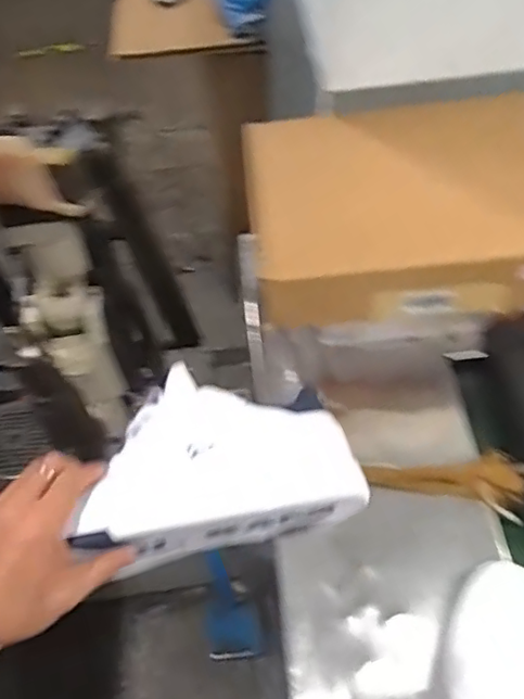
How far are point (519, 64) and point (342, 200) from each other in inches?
10.97

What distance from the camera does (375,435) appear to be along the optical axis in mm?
880

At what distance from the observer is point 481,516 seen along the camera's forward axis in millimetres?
715

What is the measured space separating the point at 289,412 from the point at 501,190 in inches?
22.94

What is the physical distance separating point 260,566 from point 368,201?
893 mm

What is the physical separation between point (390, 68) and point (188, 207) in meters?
1.15

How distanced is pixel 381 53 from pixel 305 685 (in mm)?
692

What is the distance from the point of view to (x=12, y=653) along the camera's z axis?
1292 millimetres

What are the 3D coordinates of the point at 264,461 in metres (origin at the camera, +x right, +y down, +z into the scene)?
(0.001, 0.089, 0.521)

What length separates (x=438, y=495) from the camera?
0.73 m

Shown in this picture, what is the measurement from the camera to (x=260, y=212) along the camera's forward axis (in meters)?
0.92

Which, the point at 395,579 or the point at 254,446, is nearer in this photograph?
the point at 254,446

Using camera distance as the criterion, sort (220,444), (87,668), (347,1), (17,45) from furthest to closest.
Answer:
1. (17,45)
2. (87,668)
3. (347,1)
4. (220,444)

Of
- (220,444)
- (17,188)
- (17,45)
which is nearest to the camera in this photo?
(220,444)

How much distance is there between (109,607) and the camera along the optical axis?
133.6 cm

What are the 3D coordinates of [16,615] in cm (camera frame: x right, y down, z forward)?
(-17.6, 19.0, 46.1)

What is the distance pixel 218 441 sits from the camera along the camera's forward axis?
1.722 ft

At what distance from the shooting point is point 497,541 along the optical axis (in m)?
0.70

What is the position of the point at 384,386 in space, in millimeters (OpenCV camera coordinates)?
(163, 49, 873)

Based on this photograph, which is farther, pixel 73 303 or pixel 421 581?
pixel 73 303

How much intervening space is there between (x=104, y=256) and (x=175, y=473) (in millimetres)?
485

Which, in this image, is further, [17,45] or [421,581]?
[17,45]

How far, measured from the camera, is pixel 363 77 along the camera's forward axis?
0.78 metres
